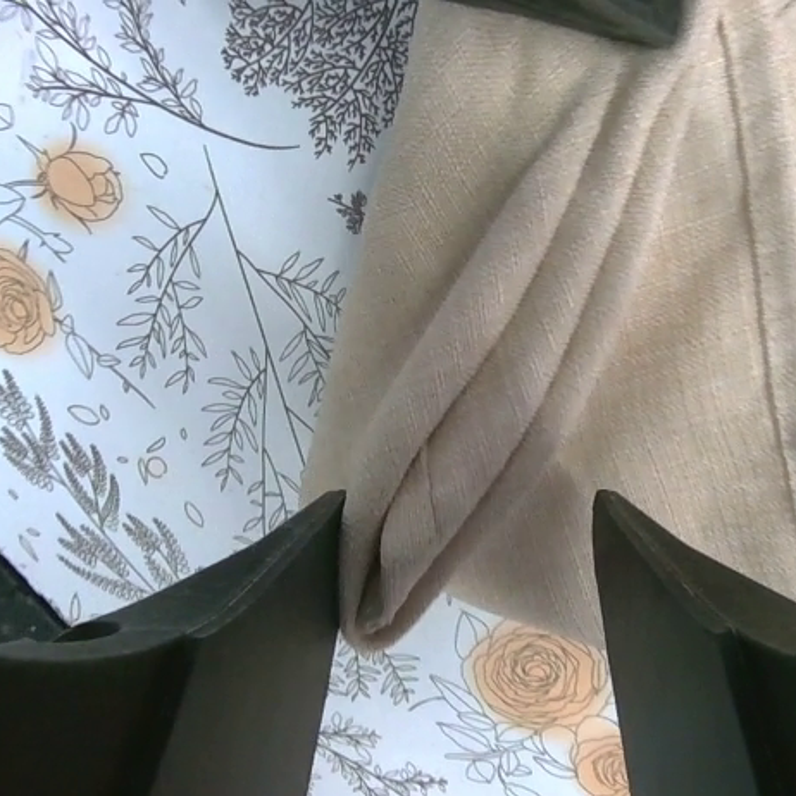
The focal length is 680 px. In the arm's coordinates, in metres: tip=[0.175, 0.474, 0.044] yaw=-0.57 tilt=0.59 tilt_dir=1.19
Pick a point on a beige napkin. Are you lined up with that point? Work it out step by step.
Beige napkin: at (708, 279)
Going straight down, the gripper lands at: (473, 503)
Error right in the image ≈ 0.050 m
Error up in the image ≈ 0.048 m
Image right, in the arm's axes = (cos(yaw), sin(yaw)) = (cos(-0.57), sin(-0.57)) = (0.842, -0.540)
Image up, in the arm's axes = (-sin(yaw), cos(yaw)) = (0.540, 0.842)
Move = error right * image right + error up * image up = 0.050 * (0.842, -0.540) + 0.048 * (0.540, 0.842) = (0.068, 0.013) m
Target = tip + move = (0.175, 0.474) + (0.068, 0.013) = (0.243, 0.487) m
Length of the move = sqrt(0.068^2 + 0.013^2) = 0.069 m
Lined up (within 0.02 m)? 0.069 >= 0.02, so no
